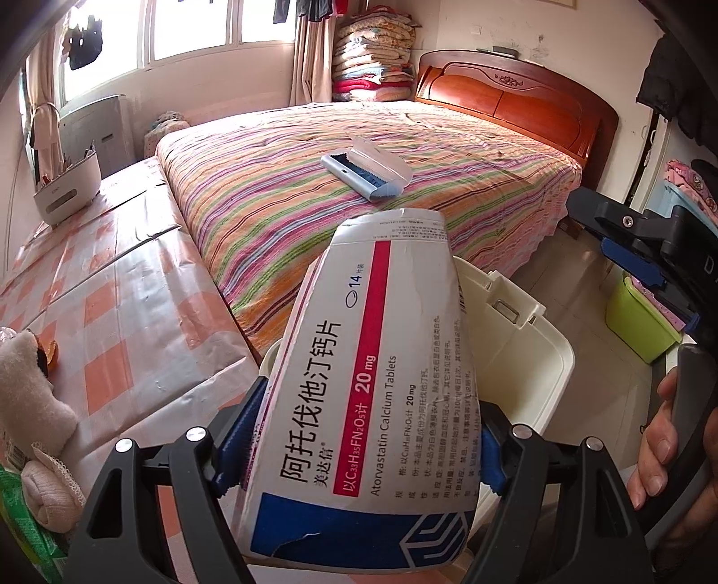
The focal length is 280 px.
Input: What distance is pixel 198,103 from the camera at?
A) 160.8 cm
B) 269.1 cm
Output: A)
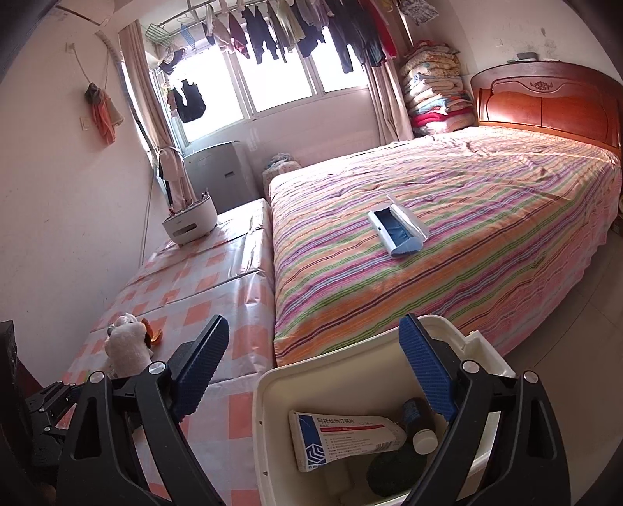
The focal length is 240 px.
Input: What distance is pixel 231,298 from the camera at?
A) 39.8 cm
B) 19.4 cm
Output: A)
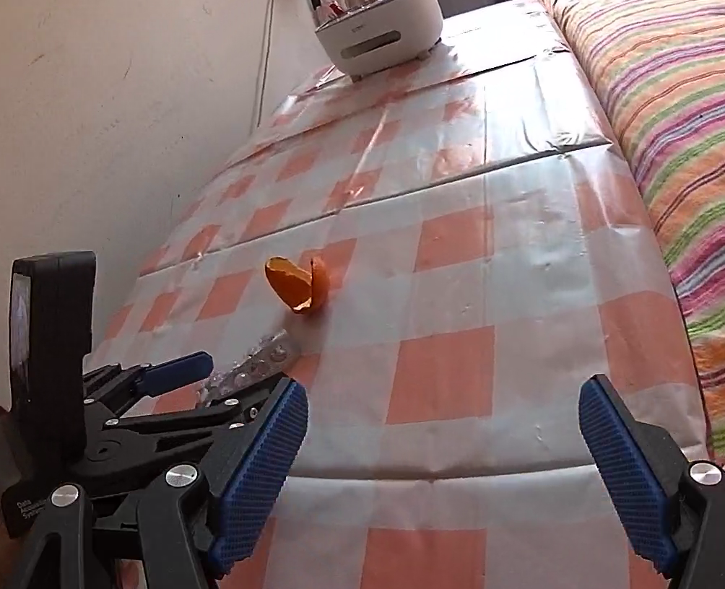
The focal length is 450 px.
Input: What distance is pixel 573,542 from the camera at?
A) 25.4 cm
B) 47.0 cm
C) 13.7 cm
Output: C)
